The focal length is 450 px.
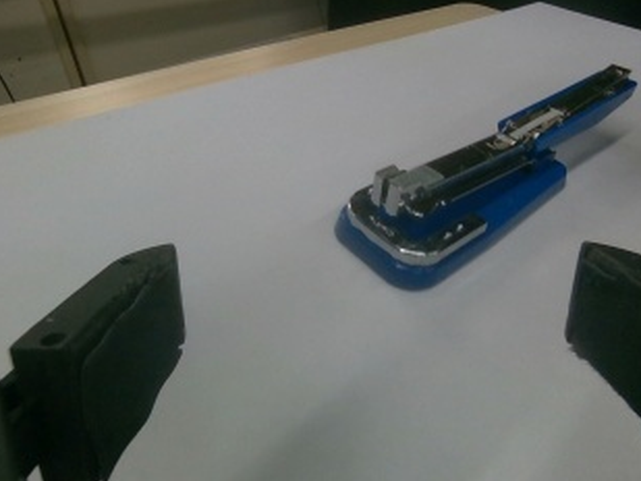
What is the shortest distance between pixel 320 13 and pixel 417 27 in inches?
53.00

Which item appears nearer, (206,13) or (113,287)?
(113,287)

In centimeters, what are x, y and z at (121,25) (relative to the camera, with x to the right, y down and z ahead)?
(-56.7, -61.2, 128.0)

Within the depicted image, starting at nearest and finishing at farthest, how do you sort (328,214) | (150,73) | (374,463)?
(374,463) < (328,214) < (150,73)

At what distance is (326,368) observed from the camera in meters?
0.163

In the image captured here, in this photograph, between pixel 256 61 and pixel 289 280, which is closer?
pixel 289 280

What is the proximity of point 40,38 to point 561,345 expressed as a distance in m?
1.402

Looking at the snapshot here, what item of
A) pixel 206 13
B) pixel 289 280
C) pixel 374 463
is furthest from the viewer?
pixel 206 13

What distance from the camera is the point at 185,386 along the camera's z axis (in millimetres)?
157

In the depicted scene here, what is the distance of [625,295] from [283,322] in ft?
0.406

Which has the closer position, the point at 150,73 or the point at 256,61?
the point at 150,73

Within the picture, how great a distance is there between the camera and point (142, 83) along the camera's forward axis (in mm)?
385

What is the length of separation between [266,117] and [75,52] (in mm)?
1214

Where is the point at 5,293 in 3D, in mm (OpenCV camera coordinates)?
(-129, 22, 185)

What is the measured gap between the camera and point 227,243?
0.689 feet

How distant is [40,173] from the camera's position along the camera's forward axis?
247mm

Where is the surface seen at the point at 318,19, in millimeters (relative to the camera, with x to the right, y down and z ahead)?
(-7, -844, 1707)

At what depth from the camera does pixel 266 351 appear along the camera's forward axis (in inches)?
6.62

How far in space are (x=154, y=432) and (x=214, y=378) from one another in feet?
0.082

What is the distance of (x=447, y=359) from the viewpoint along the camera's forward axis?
6.56 inches

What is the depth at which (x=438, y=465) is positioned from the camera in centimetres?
13.9

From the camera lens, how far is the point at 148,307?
0.255 feet

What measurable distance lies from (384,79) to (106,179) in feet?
0.712
